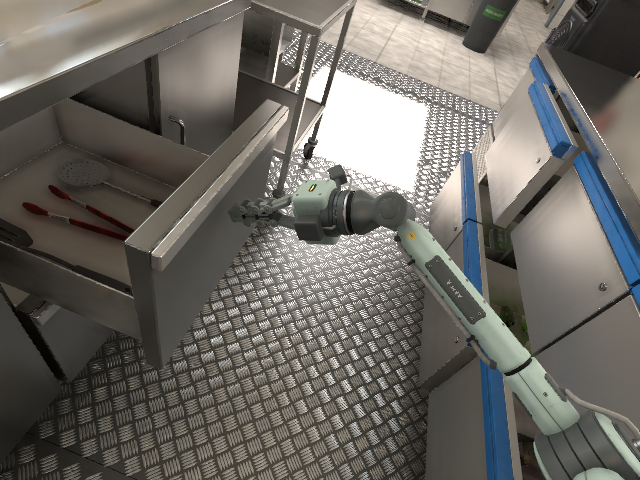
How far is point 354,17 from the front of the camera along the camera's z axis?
401.6cm

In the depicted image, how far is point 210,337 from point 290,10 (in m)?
1.07

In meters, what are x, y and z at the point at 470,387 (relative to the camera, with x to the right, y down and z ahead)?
(0.371, 0.364, 0.913)

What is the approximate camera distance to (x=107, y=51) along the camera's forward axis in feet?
1.97

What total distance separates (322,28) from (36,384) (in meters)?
1.16

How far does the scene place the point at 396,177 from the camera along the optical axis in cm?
213.5

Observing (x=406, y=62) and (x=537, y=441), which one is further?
(x=406, y=62)

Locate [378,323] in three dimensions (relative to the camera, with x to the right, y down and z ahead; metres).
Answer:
(0.225, 0.322, 1.425)

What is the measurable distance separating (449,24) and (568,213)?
195.68 inches

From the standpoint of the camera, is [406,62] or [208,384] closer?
[208,384]

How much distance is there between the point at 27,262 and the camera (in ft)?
1.91

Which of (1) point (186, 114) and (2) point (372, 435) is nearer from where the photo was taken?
(1) point (186, 114)

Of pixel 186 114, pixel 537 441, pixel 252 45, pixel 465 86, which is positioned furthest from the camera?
pixel 465 86

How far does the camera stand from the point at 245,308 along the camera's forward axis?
1.32 m

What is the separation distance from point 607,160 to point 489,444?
707mm

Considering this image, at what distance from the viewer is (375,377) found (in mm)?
1272

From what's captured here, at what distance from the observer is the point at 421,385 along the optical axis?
3.680 ft

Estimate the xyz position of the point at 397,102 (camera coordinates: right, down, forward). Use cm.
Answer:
(59.4, -105.3, 283.3)

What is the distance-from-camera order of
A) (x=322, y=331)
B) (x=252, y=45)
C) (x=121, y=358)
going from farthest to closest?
(x=252, y=45)
(x=322, y=331)
(x=121, y=358)

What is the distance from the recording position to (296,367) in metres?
1.22

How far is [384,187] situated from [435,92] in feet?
5.33

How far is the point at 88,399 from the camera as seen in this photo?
101.0 centimetres

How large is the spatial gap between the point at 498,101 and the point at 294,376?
331.0 centimetres
